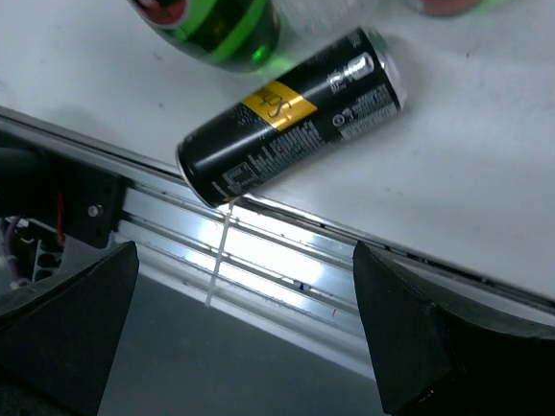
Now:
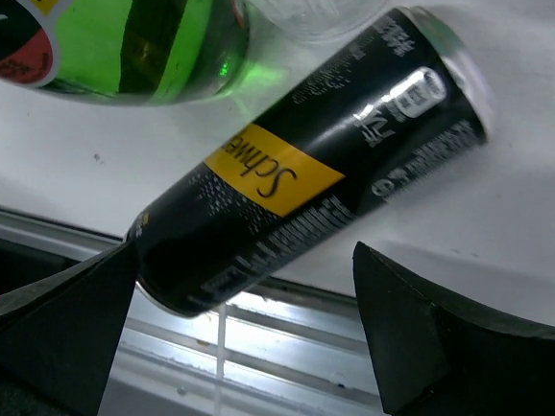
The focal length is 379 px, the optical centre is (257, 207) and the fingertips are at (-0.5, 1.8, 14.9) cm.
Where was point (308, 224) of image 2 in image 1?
[294, 138]
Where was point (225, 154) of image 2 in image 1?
[252, 95]
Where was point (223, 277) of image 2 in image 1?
[237, 169]
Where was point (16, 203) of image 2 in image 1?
[90, 132]
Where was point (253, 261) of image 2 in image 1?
[258, 160]
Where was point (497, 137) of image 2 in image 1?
[407, 111]
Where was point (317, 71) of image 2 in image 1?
[312, 56]
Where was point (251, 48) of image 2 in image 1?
[278, 46]
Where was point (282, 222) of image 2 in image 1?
[279, 134]
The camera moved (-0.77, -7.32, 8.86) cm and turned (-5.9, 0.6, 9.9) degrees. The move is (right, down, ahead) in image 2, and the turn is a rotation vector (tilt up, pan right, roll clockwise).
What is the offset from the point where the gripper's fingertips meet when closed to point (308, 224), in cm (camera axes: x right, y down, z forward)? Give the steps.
In image 1: (294, 138)
Lens distortion: small
Without the rotation = (294, 138) rotated by (5.9, -0.6, -9.9) degrees = (275, 92)
Shift in y = 92 - 224 = -132 px
Pixels from centre = 92 - 207 = -115 px
Depth = (focal length * move down - pixels from centre * move ahead) / shift = (379 * (-7.32) - (-115) * 8.86) / (-132) = (-2774.28 - (-1018.9)) / (-132) = -1755.38 / (-132) = 13.3 cm
Right of the camera = (x - centre x) * depth / focal length = (308 - 257) * 13.3 / 379 = 1.8 cm
Down from the camera = (y - centre y) * depth / focal length = (224 - 207) * 13.3 / 379 = 0.6 cm
From the fingertips = (right, down, depth) - fingertips = (1.8, 0.6, 13.3) - (-0.5, 1.8, 14.9) = (2.3, -1.2, -1.6) cm
Between the fingers? no
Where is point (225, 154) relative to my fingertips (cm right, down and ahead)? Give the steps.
In image 1: (252, 95)
Lens distortion: small
Without the rotation = (252, 95) rotated by (5.9, -0.6, -9.9) degrees = (224, 54)
Shift in y = 54 - 154 = -100 px
Pixels from centre = 54 - 207 = -153 px
Depth = (focal length * move down - pixels from centre * move ahead) / shift = (379 * (-7.32) - (-153) * 8.86) / (-100) = (-2774.28 - (-1355.58)) / (-100) = -1418.7 / (-100) = 14.2 cm
Right of the camera = (x - centre x) * depth / focal length = (225 - 257) * 14.2 / 379 = -1.2 cm
Down from the camera = (y - centre y) * depth / focal length = (154 - 207) * 14.2 / 379 = -2.0 cm
From the fingertips = (right, down, depth) - fingertips = (-1.2, -2.0, 14.2) - (-0.5, 1.8, 14.9) = (-0.7, -3.8, -0.7) cm
Between the fingers? no
